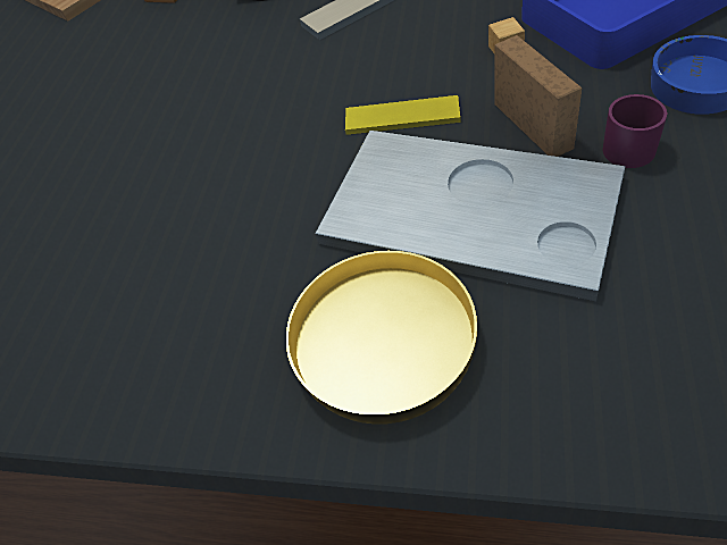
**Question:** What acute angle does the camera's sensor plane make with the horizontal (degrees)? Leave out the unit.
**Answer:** 38

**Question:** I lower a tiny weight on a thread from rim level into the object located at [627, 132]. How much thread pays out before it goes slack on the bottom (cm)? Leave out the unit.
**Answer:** 2.5

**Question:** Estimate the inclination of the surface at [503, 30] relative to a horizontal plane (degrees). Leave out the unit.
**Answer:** 1

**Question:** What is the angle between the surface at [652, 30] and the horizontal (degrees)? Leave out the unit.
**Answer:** 90

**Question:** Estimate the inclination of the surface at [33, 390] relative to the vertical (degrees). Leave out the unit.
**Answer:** 90

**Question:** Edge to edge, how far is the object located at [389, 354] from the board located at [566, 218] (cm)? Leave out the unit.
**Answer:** 0.6

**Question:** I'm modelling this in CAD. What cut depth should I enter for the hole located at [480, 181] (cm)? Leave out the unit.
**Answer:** 0.4

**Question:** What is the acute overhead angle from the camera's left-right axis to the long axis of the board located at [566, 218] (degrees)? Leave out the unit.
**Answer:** 21

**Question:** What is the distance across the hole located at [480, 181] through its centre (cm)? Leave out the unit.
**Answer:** 4.2

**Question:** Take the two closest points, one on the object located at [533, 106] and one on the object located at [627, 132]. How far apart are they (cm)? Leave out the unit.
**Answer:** 1.8

